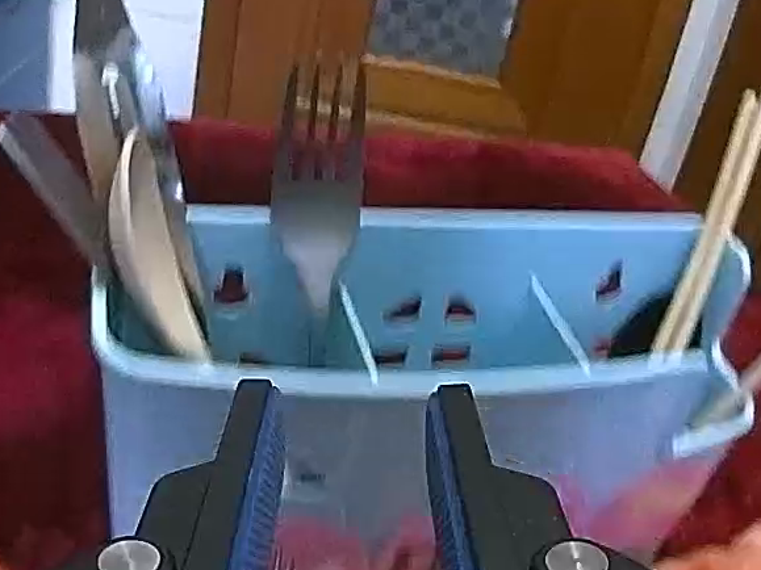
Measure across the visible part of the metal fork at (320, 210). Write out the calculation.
Physical size: about 2.3 cm
Endpoints: (270, 208), (358, 212)
Size in the image = sqrt((358 - 270)^2 + (212 - 208)^2) = 88 px
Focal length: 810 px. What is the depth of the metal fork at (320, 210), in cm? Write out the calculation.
Distance = focal length * physical size / size in the image = 810 * 2.3 / 88 = 21.2 cm
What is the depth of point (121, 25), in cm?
18.1
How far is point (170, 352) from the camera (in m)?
0.188
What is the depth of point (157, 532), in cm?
8.6
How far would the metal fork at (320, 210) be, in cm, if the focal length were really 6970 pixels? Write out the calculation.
Distance = focal length * physical size / size in the image = 6970 * 2.3 / 88 = 182.2 cm
